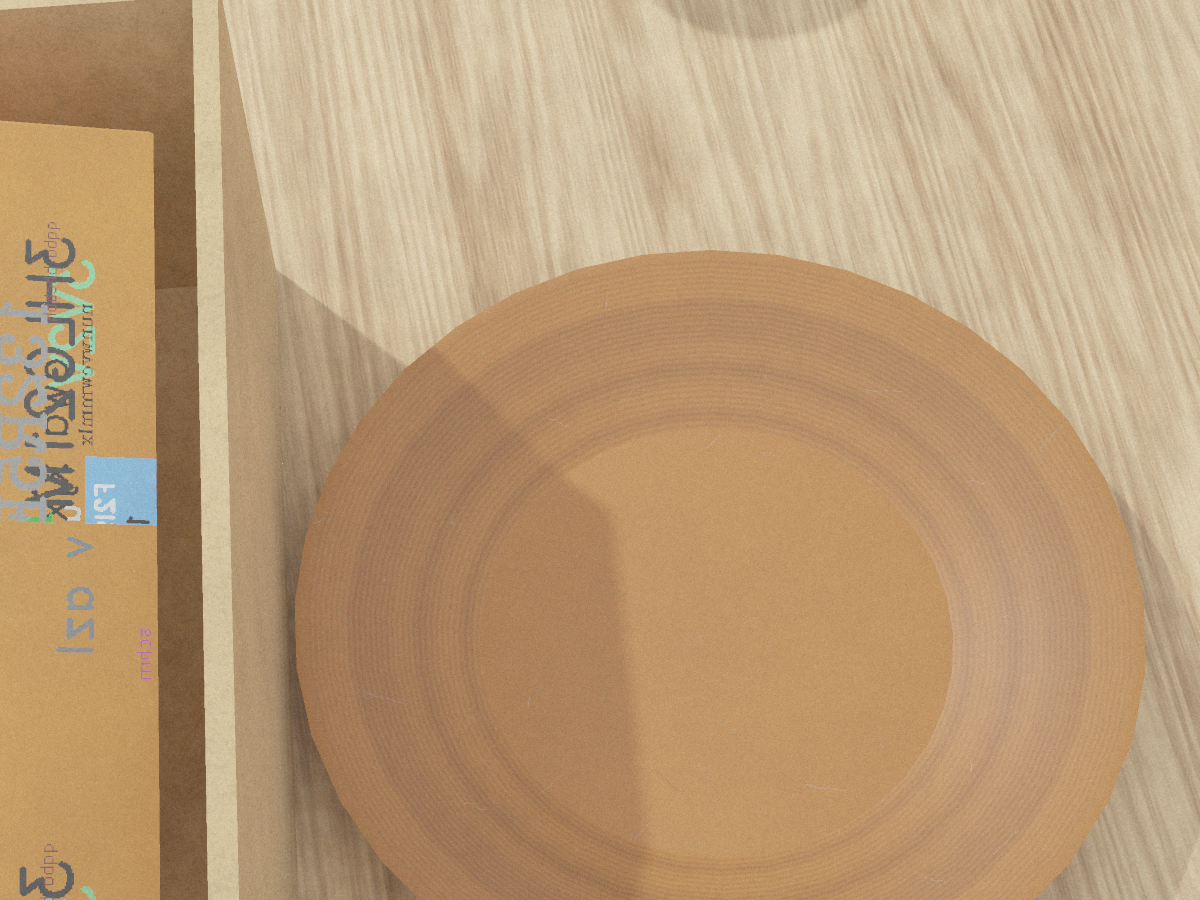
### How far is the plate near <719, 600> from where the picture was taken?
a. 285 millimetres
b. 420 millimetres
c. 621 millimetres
c

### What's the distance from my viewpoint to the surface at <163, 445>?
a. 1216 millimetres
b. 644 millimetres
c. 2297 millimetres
b

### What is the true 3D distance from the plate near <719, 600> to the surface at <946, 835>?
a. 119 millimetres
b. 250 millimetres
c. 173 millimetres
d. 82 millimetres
d

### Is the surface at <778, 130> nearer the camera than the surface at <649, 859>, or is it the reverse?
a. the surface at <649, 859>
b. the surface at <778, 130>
a

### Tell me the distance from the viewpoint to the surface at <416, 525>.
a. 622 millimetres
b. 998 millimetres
a

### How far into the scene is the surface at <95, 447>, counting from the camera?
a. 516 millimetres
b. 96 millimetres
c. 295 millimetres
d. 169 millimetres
a

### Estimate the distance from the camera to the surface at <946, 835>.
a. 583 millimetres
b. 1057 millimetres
a

